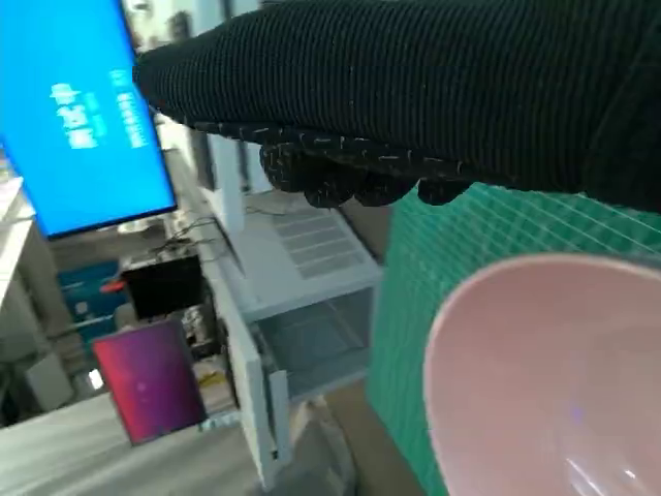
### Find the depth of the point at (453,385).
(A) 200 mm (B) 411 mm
A

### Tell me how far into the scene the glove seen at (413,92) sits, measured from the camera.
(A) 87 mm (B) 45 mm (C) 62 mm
C

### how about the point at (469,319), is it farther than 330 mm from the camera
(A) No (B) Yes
A

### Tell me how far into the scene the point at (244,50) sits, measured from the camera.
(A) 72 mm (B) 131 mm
A

